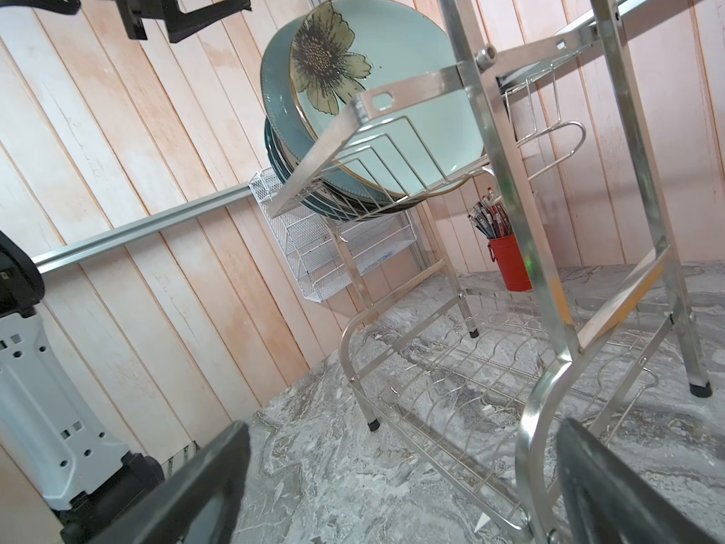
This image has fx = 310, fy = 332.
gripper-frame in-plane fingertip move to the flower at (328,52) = left 6.2cm and up 11.6cm
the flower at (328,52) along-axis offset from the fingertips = 27.3cm
